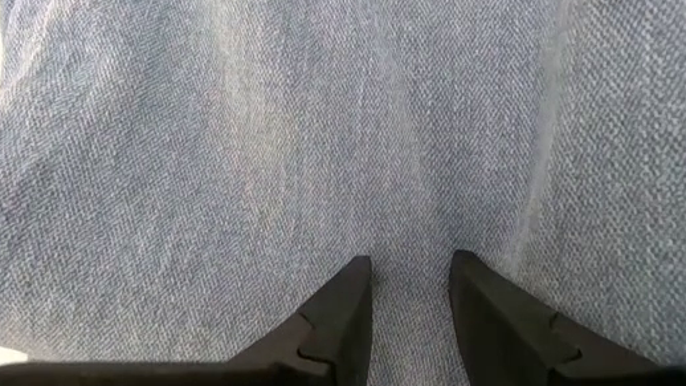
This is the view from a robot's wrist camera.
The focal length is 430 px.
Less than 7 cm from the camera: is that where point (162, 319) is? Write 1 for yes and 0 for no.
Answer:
0
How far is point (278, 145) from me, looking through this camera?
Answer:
12.2 cm from the camera.
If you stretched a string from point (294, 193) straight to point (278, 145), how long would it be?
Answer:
Somewhere around 1.4 cm.
